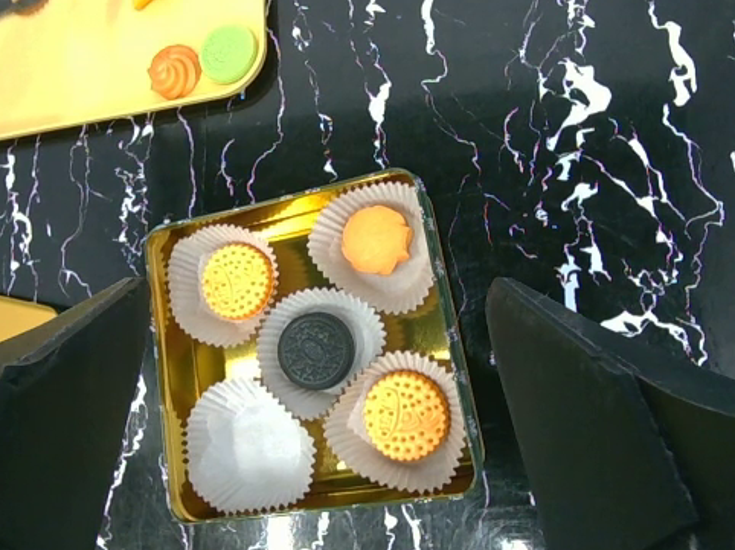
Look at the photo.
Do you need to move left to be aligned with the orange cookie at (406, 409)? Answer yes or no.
no
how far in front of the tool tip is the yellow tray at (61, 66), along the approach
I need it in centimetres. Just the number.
32.0
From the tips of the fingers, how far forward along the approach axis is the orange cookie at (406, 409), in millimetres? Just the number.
51
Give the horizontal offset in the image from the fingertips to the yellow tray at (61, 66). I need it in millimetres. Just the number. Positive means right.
-207
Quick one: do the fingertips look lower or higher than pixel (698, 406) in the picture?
higher
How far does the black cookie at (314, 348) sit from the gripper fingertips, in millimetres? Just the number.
212
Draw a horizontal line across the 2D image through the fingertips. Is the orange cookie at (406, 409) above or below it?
below
